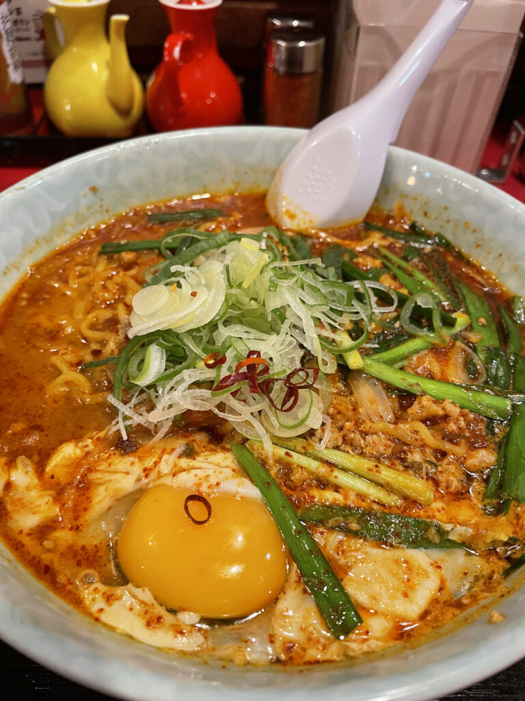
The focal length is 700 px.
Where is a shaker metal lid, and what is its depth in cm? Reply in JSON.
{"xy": [295, 51], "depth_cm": 53.2}
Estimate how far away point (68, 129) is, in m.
0.564
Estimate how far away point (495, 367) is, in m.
0.425
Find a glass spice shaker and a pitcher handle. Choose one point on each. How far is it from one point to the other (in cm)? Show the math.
Glass spice shaker: pixel (293, 78), depth ~ 55.6 cm
Pitcher handle: pixel (174, 63), depth ~ 53.7 cm
Difference across the image ~ 9.3 cm
Depth difference = 55.6 - 53.7 = 1.9 cm
Straight-line distance = sqrt(difference across the image**2 + depth difference**2) = sqrt(9.3**2 + 1.9**2) = 9.5 cm
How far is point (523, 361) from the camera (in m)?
0.426
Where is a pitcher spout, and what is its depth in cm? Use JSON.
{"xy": [119, 67], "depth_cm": 52.7}
